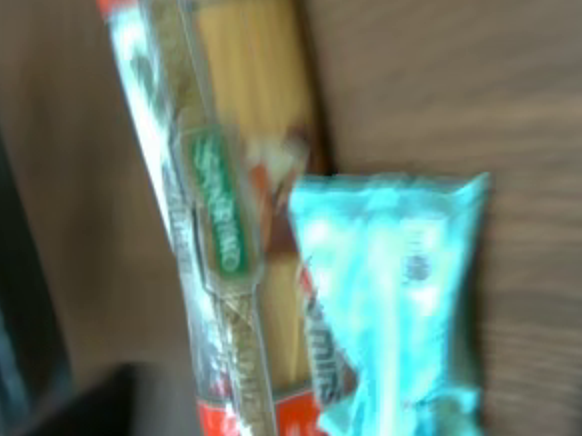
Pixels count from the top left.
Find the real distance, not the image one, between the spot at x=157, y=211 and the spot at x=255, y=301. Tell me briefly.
7 in or so.
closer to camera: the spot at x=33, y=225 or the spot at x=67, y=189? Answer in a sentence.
The closer one is the spot at x=67, y=189.
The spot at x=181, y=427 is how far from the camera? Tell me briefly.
Estimated at 19 in.
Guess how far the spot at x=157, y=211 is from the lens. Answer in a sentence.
I'd say 17 in.
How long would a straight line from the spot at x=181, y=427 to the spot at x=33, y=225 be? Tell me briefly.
About 10 in, straight-line.
